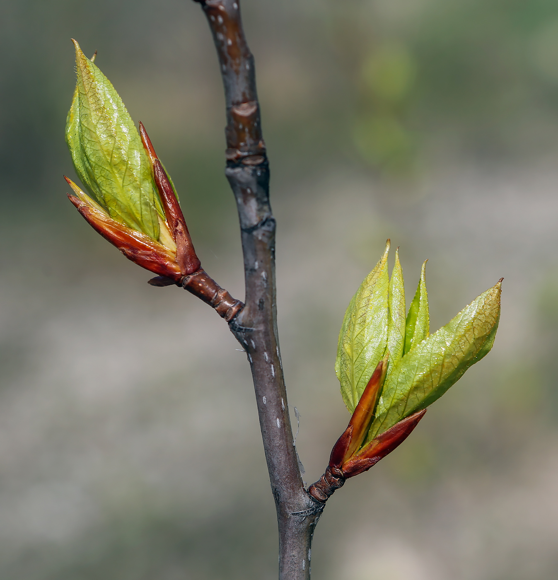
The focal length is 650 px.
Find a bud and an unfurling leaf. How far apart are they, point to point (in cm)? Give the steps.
Bud: at (123, 180), depth ≈ 8.8 cm
Unfurling leaf: at (401, 362), depth ≈ 9.1 cm
Offset across the image ≈ 4.6 cm
Depth offset = 9.1 - 8.8 = 0.3 cm
Total distance = √(offset across the image² + depth offset²) = √(4.6² + 0.3²) = 4.6 cm
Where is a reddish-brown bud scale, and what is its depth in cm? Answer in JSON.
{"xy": [172, 210], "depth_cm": 8.9}
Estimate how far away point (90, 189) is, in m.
0.09
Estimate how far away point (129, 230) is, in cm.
8.9
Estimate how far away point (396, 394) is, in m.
0.09
